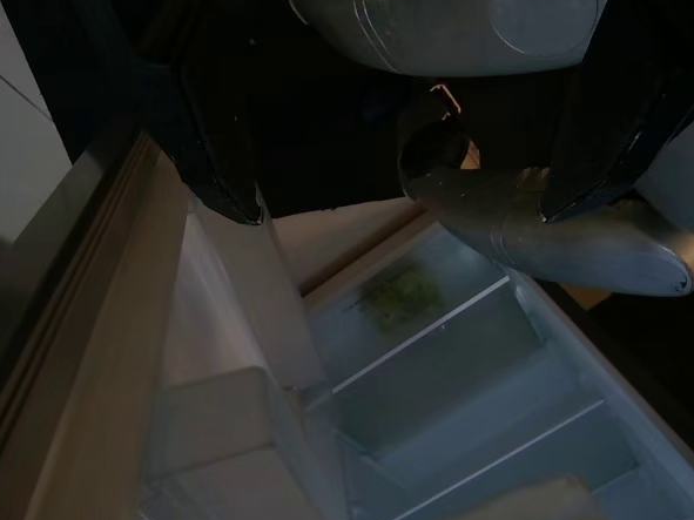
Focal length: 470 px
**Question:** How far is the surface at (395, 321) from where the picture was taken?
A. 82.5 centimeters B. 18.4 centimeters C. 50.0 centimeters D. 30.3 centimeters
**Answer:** A

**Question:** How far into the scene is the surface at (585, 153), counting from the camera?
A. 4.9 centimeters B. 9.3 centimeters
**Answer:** B

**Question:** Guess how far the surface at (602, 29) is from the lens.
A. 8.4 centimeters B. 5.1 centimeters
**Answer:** A

